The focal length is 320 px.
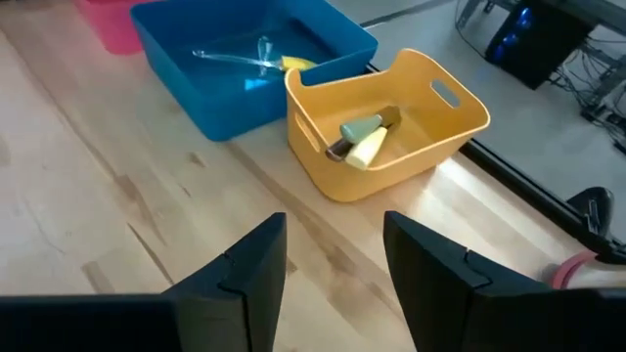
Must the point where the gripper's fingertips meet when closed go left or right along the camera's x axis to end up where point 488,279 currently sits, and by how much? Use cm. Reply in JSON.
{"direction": "right", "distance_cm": 2.4}

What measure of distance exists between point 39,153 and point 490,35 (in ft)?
10.123

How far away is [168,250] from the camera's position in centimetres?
26.7

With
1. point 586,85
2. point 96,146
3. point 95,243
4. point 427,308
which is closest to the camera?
point 427,308

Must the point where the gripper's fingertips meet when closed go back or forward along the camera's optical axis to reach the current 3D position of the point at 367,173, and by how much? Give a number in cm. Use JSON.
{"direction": "forward", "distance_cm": 15.9}

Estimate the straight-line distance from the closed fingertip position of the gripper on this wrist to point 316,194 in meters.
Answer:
0.223

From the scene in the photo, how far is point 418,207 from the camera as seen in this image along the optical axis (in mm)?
347

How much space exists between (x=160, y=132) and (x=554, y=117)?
8.332 feet

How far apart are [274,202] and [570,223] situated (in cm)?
33.7

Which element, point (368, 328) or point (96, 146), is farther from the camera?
point (96, 146)

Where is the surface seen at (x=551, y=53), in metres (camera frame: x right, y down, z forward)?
(1.613, -0.806, 2.119)

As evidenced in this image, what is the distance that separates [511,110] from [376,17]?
1.183 metres

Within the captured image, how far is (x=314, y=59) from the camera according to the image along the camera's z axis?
47.2cm

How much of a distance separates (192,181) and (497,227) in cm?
33.0

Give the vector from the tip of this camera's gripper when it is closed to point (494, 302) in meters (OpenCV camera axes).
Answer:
(0.020, 0.003, -0.057)

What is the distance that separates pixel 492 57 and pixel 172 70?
104.05 inches

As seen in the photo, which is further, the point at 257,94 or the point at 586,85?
the point at 586,85

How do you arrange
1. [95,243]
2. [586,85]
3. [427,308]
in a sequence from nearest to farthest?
[427,308] → [95,243] → [586,85]

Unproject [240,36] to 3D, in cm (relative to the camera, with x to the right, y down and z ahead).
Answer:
(-10.5, -20.2, 47.1)

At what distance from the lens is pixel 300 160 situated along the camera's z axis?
35.3 centimetres

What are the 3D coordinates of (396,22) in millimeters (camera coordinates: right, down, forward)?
(669, -1184, 2482)

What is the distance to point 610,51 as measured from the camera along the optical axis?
217.4 centimetres

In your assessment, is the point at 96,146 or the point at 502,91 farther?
the point at 502,91

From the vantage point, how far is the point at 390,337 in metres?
0.260

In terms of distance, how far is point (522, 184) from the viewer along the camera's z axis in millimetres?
381

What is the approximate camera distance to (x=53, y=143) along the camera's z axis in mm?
306

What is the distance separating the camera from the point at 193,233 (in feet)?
0.920
